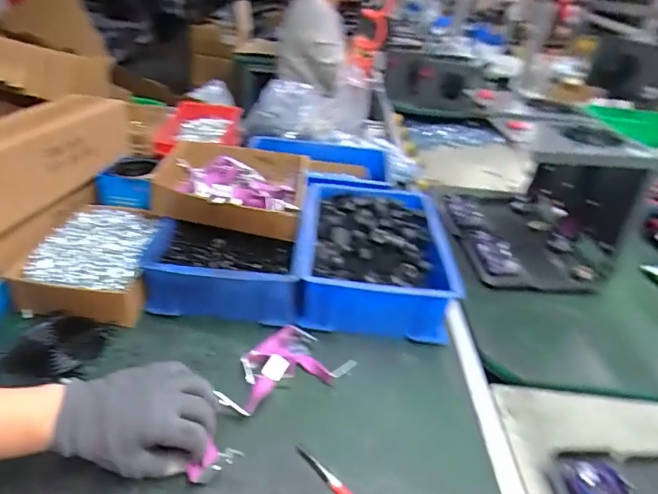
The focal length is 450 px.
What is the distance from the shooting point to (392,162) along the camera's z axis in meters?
1.035

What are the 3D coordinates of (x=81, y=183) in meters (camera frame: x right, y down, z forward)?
(-0.378, -0.097, 0.672)

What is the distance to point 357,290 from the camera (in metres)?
0.561

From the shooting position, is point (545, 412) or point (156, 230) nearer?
point (545, 412)

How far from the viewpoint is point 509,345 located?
0.611m

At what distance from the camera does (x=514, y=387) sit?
0.566 metres

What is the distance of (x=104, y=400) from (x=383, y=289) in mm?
329

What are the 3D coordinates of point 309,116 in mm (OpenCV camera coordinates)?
(-50, -312, 1104)

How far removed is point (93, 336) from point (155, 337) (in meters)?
0.070

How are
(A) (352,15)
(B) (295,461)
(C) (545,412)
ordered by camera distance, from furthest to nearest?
1. (A) (352,15)
2. (C) (545,412)
3. (B) (295,461)

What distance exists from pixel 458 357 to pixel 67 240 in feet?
1.795

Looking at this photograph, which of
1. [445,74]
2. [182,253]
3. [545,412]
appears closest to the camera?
[545,412]

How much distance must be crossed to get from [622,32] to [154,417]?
2.584 meters

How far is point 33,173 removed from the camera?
614mm

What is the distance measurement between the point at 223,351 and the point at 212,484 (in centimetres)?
16.6

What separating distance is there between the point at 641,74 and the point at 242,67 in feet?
5.803

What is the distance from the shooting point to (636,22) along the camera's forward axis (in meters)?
2.094

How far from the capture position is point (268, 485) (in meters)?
0.411

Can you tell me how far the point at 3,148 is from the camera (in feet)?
1.909

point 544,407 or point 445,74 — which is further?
point 445,74

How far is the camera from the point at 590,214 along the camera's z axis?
2.605 ft

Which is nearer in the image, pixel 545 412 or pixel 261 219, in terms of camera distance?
pixel 545 412

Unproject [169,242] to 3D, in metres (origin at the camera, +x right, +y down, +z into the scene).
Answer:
(-0.229, -0.007, 0.635)
